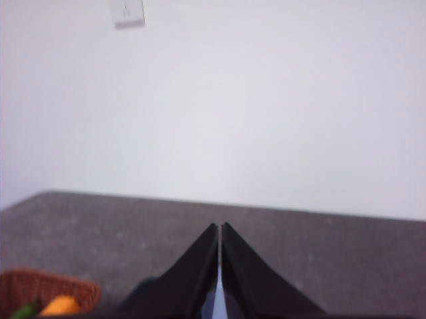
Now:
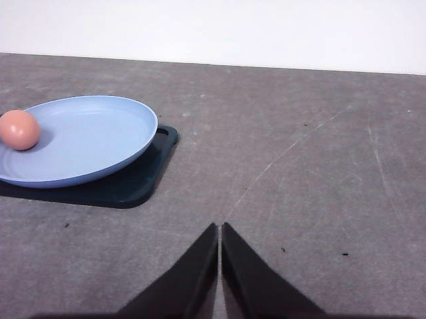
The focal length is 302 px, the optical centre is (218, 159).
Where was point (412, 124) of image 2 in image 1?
out of view
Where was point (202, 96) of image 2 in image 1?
[310, 256]
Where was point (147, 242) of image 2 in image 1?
out of view
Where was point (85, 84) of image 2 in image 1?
hidden
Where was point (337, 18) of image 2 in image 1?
out of view
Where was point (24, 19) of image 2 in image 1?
[156, 172]
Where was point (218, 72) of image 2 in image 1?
[320, 222]
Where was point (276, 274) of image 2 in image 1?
on the gripper
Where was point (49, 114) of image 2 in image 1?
hidden
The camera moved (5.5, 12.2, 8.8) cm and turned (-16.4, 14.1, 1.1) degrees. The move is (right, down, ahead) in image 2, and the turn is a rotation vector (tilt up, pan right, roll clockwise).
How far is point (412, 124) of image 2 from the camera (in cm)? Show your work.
Same point in image 1: out of view, so can't triangulate
Depth by eye ≈ 48.1 cm
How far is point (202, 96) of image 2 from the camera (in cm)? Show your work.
Same point in image 1: (310, 256)
Lens distortion: small
With the camera's turn undone = (310, 256) rotated by (16.4, -14.1, -1.1) degrees = (231, 163)
Shift in y = 163 - 96 = 67 px
Pixels from centre = 163 - 159 = 4 px
Depth = (focal length · move down - pixels from centre · move ahead) / shift = (302 · 12.2 - 4 · 8.8) / 67 = (3684.4 - 35.2) / 67 = 3649.2 / 67 = 54.5 cm
